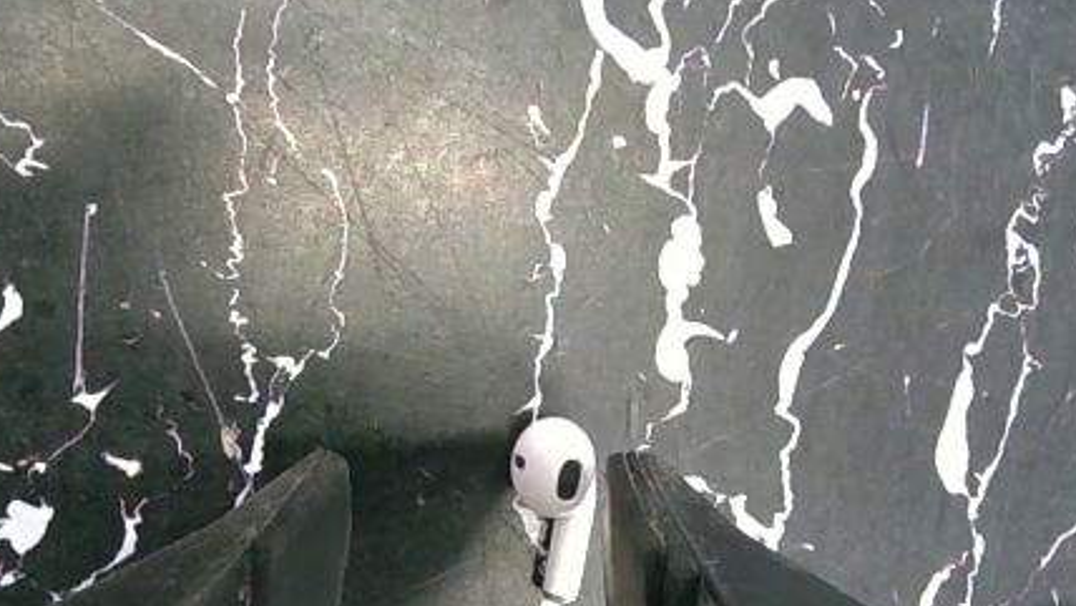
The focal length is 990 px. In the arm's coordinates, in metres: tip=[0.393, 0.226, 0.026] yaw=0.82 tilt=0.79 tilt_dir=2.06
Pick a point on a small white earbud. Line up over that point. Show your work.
Small white earbud: at (551, 476)
Where the gripper would land: (452, 453)
Offset right in the picture ≈ 0.015 m
Offset up in the picture ≈ -0.003 m
Picture right, in the arm's axes = (cos(yaw), sin(yaw)) = (cos(0.82), sin(0.82)) = (0.682, 0.731)
Picture up, in the arm's axes = (-sin(yaw), cos(yaw)) = (-0.731, 0.682)
Move = offset right × picture right + offset up × picture up = 0.015 × (0.682, 0.731) + (-0.003) × (-0.731, 0.682) = (0.012, 0.009) m
Target = tip + move = (0.393, 0.226) + (0.012, 0.009) = (0.405, 0.235) m
Distance to move = √(0.012² + 0.009²) = 0.015 m
Lined up before the move (within 0.02 m)? 0.015 < 0.02, so yes
